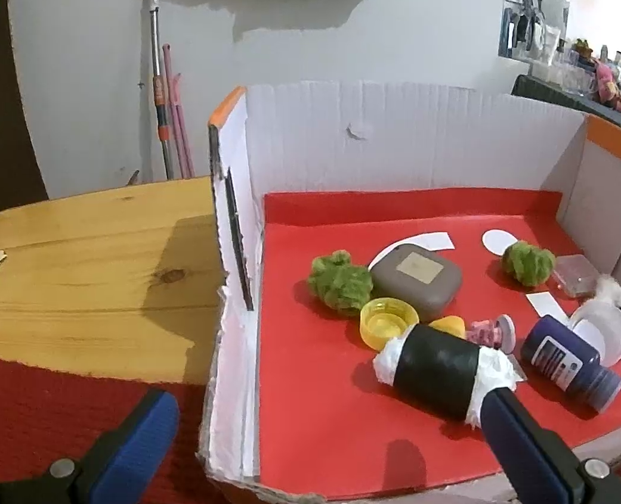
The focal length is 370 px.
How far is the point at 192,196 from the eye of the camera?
1.114ft

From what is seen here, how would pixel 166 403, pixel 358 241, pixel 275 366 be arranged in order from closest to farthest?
1. pixel 166 403
2. pixel 275 366
3. pixel 358 241

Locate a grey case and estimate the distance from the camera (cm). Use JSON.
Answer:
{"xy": [418, 279], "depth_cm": 19.3}

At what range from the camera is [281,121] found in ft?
0.756

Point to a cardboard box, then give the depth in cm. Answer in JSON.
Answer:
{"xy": [388, 136], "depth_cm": 24.4}

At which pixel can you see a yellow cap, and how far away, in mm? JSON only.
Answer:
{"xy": [388, 320], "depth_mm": 186}

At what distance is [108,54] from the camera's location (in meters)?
0.965

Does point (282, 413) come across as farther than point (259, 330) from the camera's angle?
No

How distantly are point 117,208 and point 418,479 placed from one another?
0.350 meters

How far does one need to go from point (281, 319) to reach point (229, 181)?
8.0 centimetres

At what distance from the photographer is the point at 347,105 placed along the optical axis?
0.230 meters

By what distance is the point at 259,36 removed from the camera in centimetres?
99.9

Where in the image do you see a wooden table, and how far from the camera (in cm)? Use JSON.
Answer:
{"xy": [78, 279], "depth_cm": 24.4}

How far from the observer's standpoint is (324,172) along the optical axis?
0.254 m

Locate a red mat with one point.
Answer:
[30,439]

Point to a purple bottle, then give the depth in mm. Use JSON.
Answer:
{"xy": [567, 359], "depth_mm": 136}

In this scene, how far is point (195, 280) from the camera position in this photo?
23.9 centimetres

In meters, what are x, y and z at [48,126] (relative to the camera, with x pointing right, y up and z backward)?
(-1.003, 0.504, -1.076)

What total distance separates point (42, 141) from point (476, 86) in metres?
1.636

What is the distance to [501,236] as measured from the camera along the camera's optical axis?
0.258m

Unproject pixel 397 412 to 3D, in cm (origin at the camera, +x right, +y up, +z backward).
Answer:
(3.8, -7.0, -14.5)

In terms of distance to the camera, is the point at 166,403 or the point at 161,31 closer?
the point at 166,403

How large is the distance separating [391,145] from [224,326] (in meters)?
0.178
